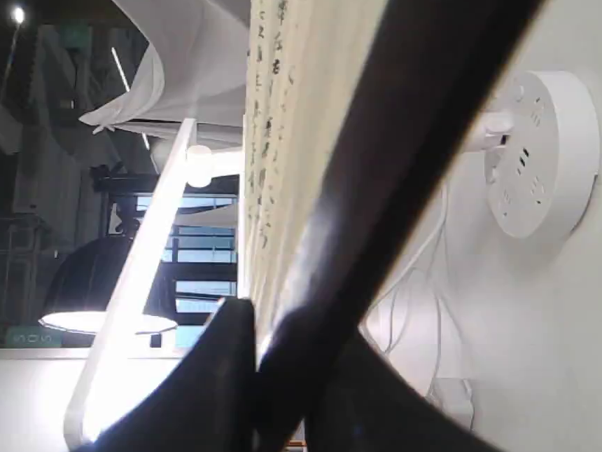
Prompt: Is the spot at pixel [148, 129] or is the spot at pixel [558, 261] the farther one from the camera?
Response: the spot at pixel [148, 129]

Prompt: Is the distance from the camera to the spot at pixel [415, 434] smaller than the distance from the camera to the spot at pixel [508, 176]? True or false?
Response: true

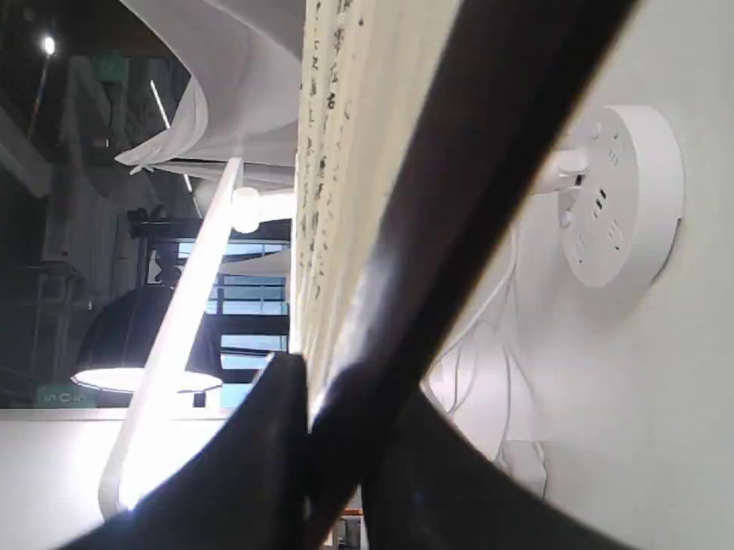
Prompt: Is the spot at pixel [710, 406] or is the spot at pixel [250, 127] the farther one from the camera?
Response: the spot at pixel [250, 127]

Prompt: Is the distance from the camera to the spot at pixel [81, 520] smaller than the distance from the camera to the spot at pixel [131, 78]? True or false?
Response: true

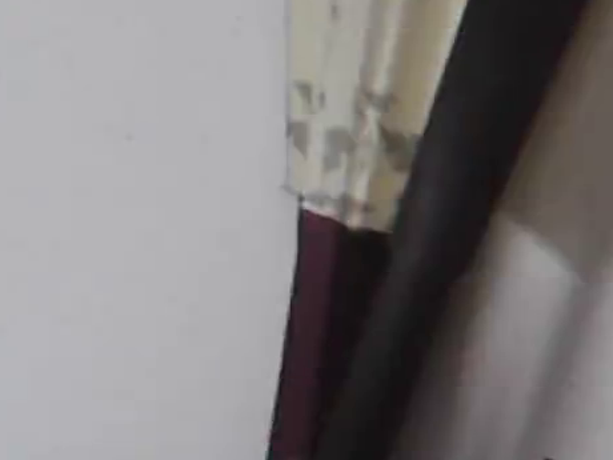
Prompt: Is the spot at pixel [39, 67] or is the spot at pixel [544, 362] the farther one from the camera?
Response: the spot at pixel [39, 67]

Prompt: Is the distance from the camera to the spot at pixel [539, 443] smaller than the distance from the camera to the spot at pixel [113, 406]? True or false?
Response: true

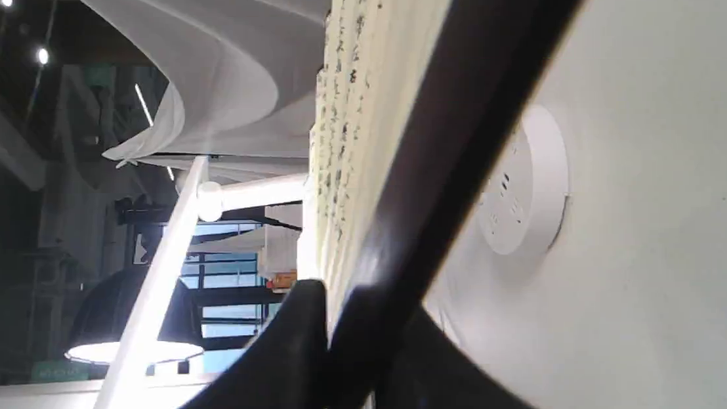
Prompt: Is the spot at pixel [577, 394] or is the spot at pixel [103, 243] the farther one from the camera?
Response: the spot at pixel [103, 243]

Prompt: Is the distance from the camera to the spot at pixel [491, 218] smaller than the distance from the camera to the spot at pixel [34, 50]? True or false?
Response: true

